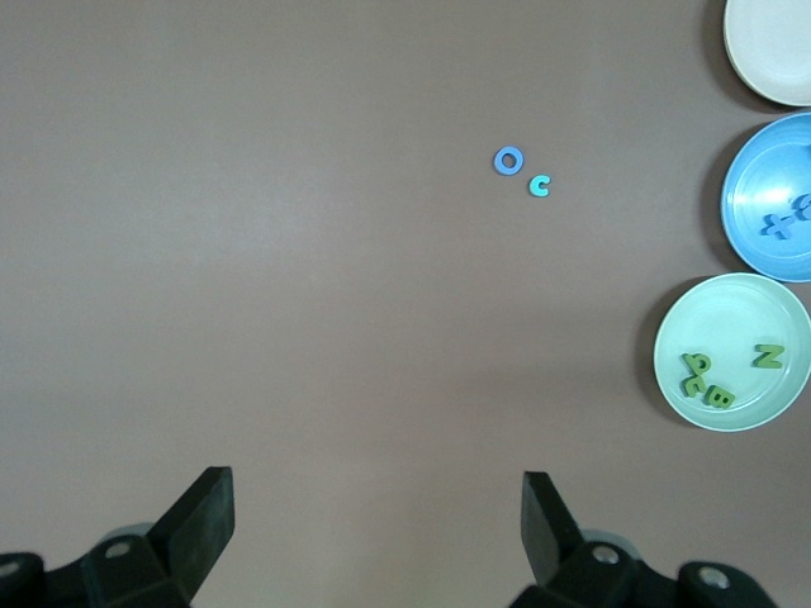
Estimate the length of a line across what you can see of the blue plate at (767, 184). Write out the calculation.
Actual span ≈ 17.6 cm
Opposite edges: (766, 127), (766, 275)
Apparent span = 275 − 127 = 148 px
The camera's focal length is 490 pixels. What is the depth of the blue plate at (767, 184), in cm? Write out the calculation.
Distance = focal length × actual span ÷ apparent span = 490 × 17.6 ÷ 148 = 58.3 cm
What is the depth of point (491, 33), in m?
0.578
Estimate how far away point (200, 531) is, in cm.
12.7
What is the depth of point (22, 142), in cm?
58.9
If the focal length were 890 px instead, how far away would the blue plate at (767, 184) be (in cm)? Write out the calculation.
Distance = focal length × actual span ÷ apparent span = 890 × 17.6 ÷ 148 = 105.8 cm
